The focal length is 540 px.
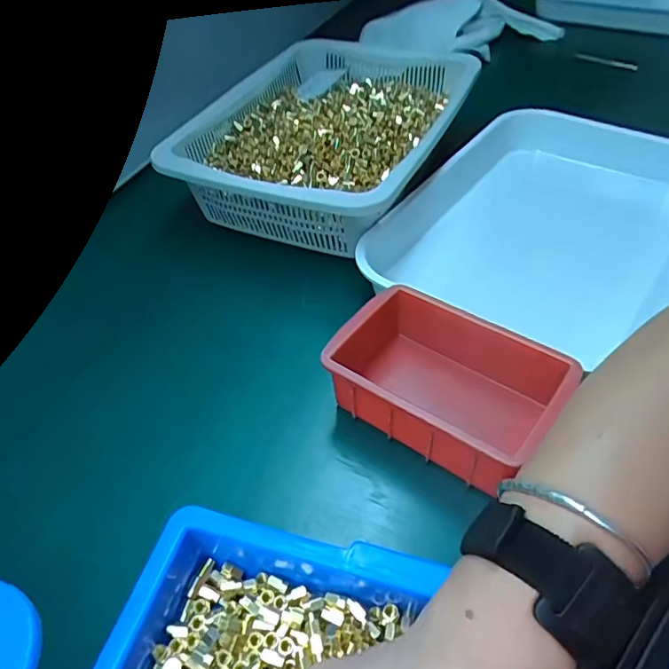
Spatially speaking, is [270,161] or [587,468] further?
[270,161]

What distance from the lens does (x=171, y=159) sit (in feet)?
1.596

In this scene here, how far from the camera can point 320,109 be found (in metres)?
0.523

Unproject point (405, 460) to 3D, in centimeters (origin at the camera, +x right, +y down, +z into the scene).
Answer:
(4.8, 8.7, 36.8)

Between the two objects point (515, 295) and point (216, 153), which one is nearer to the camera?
point (216, 153)

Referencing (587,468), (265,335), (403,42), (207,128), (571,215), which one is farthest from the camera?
(403,42)

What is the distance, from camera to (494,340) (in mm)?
370

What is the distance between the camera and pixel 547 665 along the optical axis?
0.188 metres

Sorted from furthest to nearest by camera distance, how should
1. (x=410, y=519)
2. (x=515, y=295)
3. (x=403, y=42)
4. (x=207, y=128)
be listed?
1. (x=403, y=42)
2. (x=515, y=295)
3. (x=207, y=128)
4. (x=410, y=519)

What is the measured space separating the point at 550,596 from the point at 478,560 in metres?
0.030

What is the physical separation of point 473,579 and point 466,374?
213 millimetres

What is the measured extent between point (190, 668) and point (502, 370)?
266 millimetres

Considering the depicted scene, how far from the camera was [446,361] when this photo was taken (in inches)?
16.27

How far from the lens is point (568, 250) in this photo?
630 millimetres

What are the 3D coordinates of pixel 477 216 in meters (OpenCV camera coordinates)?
(0.175, -0.144, 0.656)

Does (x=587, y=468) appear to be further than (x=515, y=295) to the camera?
No

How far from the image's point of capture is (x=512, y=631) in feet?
0.631

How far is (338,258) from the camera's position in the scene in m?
0.502

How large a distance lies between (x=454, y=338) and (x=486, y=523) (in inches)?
7.40

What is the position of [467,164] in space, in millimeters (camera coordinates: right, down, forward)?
(155, -198, 625)

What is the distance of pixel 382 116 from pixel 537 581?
1.452 ft

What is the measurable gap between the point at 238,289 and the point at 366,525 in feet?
0.775

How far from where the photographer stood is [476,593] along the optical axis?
0.672 ft
